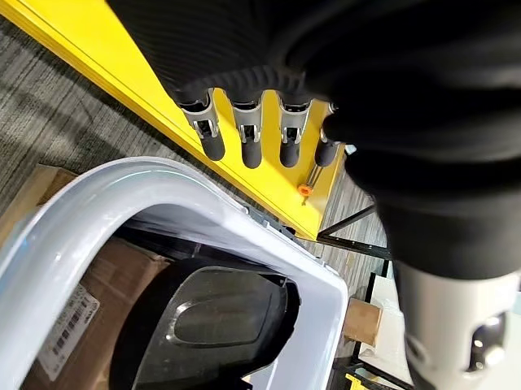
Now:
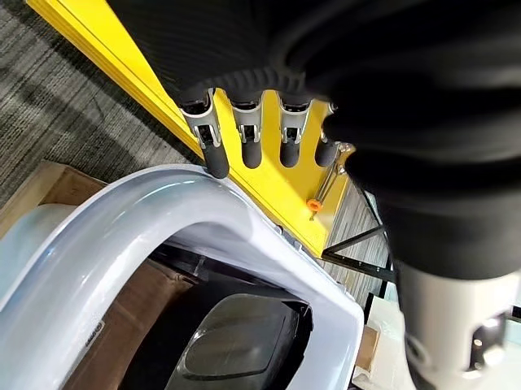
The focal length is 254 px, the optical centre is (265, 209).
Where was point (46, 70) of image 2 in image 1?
[33, 78]
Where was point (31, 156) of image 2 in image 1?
[26, 161]
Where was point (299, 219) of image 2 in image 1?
[292, 206]
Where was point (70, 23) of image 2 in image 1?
[48, 34]
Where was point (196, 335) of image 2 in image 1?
[182, 308]
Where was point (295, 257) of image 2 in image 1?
[263, 234]
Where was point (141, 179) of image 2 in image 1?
[104, 172]
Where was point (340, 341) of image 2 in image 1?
[327, 313]
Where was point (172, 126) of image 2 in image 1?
[156, 123]
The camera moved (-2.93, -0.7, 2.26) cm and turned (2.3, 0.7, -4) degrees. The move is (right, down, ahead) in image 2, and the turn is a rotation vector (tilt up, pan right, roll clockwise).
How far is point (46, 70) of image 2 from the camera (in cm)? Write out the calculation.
Match in image 1: (33, 78)
Lens distortion: small
With the camera's turn undone = (33, 78) rotated by (-2.3, -0.7, 4) degrees = (41, 74)
Parallax in x = 41 − 46 = -5 px, too small to triangulate
Depth by eye ≈ 40.3 cm
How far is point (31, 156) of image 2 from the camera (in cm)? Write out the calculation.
Match in image 1: (26, 161)
Lens distortion: small
With the camera's turn undone = (26, 161) rotated by (-2.3, -0.7, 4) degrees = (26, 154)
Parallax in x = 26 − 31 = -5 px, too small to triangulate
Depth by eye ≈ 40.5 cm
